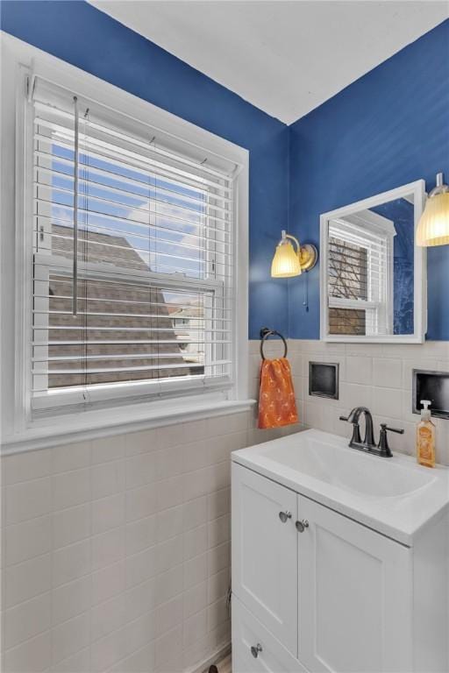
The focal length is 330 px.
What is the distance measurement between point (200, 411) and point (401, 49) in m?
1.67

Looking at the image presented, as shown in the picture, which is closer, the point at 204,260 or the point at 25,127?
the point at 25,127

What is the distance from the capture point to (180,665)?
4.26 ft

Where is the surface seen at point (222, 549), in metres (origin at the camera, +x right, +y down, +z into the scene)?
(-0.01, 0.94, 1.44)

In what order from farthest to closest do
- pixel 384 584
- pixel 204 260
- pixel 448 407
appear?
pixel 204 260 → pixel 448 407 → pixel 384 584

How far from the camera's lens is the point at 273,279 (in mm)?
1682

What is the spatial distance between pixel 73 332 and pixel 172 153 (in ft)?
2.68

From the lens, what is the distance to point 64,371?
3.53ft

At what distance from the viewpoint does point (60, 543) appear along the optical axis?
1.04 metres

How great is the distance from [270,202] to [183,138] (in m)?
0.54

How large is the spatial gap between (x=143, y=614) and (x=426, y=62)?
2.33 m

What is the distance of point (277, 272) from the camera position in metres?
1.53

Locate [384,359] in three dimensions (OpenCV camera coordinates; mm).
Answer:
(665, 97, 1358)

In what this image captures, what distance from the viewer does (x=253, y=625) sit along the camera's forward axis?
1188 millimetres

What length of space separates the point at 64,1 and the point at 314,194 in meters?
1.19

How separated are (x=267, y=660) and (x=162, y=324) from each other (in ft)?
4.12

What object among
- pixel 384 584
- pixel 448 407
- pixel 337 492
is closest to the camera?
pixel 384 584

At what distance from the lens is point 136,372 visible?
1270 millimetres

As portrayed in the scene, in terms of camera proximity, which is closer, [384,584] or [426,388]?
[384,584]

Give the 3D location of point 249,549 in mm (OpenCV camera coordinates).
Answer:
(93, 789, 1213)

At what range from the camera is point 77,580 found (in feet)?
3.51

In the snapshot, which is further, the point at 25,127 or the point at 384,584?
the point at 25,127

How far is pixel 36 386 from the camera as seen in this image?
1.06 m
